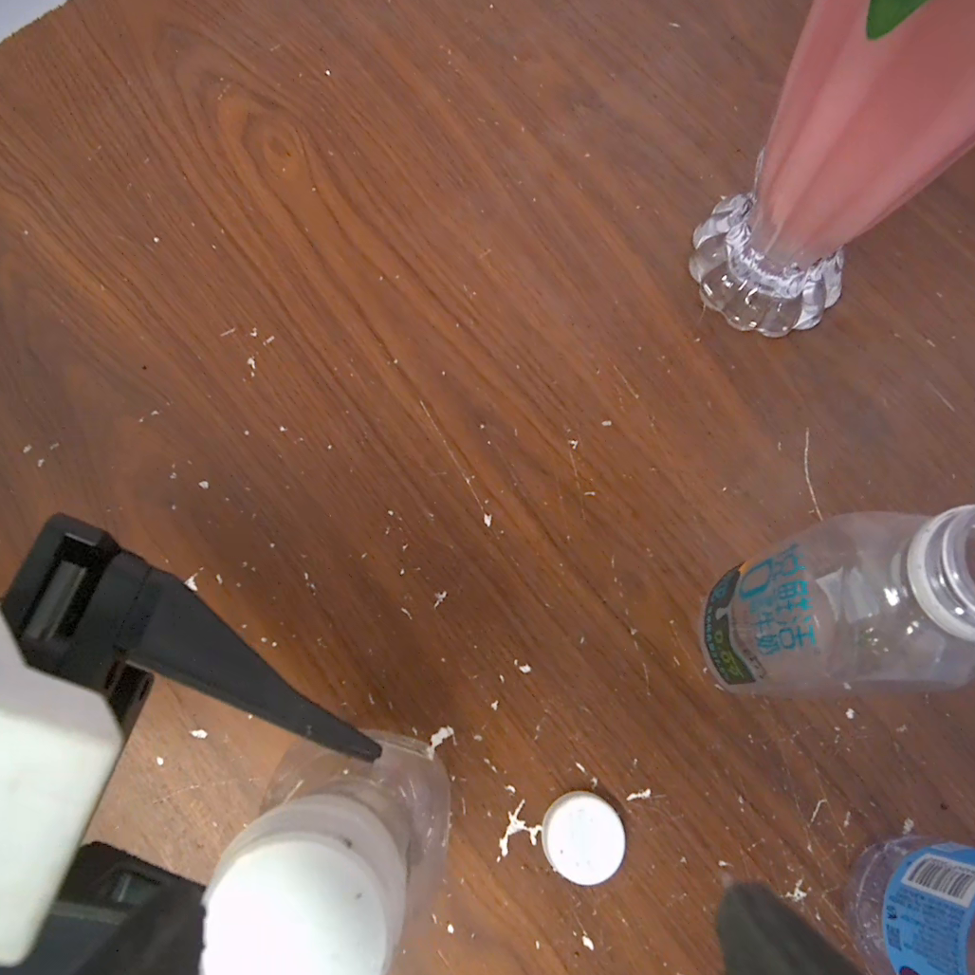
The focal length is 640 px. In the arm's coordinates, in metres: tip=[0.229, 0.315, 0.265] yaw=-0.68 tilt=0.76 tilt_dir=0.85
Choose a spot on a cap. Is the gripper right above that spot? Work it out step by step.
Cap: at (296, 928)
Where the gripper would land: (416, 810)
Offset right in the image ≈ -0.027 m
Offset up in the image ≈ -0.010 m
Image right, in the arm's axes = (cos(yaw), sin(yaw)) = (cos(-0.68), sin(-0.68)) = (0.778, -0.629)
Image up, in the arm's axes = (-sin(yaw), cos(yaw)) = (0.629, 0.778)
Move = offset right · image right + offset up · image up = -0.027 · (0.778, -0.629) + (-0.010) · (0.629, 0.778) = (-0.027, 0.009) m
New position = tip + move = (0.229, 0.315) + (-0.027, 0.009) = (0.202, 0.324) m
Length of the move = √((-0.027)² + 0.009²) = 0.028 m
Lined up (within 0.02 m)? 0.028 ≥ 0.02, so no
